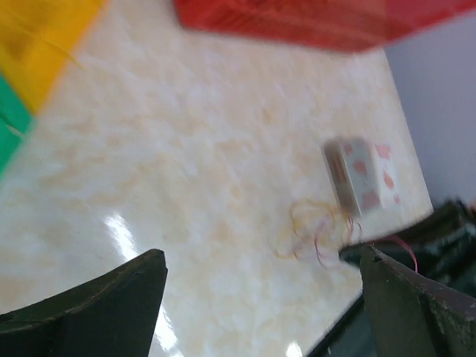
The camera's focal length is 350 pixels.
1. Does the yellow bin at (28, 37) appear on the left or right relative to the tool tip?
left
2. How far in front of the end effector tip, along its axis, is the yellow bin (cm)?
13.6 centimetres
